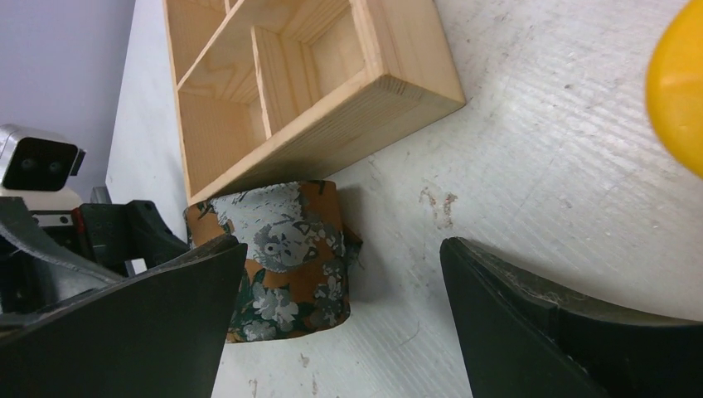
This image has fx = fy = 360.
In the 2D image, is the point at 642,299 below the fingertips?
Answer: Yes
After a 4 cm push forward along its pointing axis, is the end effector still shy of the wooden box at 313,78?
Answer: Yes
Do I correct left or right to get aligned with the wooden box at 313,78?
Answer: Left
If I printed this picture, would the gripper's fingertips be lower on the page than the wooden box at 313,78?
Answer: Yes
